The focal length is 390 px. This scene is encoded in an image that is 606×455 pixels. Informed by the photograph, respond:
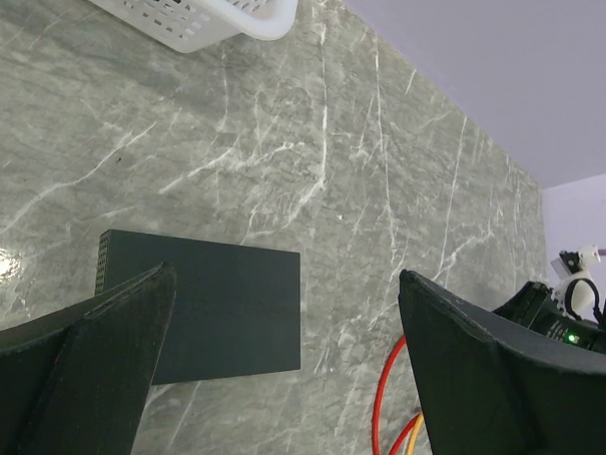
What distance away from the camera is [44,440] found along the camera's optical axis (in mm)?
76

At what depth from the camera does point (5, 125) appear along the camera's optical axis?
0.806ft

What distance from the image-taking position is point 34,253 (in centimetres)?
24.3

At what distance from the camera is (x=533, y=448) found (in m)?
0.066

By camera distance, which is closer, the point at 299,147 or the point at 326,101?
the point at 299,147

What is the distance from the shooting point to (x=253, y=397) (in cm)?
32.3

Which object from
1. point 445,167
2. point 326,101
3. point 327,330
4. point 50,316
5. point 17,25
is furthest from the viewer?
point 445,167

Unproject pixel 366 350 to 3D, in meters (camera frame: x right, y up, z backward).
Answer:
(0.067, -0.131, -0.418)

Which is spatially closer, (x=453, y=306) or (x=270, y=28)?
(x=453, y=306)

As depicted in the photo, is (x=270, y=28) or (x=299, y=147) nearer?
(x=270, y=28)

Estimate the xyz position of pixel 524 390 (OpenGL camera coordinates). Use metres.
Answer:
(0.038, -0.028, -0.066)

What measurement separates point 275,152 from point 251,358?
0.195 m

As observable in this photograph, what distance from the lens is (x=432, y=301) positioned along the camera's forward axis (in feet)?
0.370

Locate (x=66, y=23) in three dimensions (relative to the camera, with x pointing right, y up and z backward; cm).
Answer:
(-17.1, 14.8, -28.1)

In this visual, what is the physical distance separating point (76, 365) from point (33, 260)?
0.645 ft

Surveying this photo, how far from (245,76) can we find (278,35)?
0.118 m

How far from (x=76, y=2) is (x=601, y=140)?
83.2 cm

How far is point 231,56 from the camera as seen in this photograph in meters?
0.374

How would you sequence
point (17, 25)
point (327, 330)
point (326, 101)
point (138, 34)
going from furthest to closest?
point (326, 101), point (327, 330), point (138, 34), point (17, 25)

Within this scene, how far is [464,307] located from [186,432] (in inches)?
10.03

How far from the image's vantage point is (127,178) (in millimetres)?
289

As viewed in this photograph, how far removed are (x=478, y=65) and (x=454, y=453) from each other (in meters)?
0.615

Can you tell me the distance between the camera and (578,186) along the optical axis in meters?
0.840
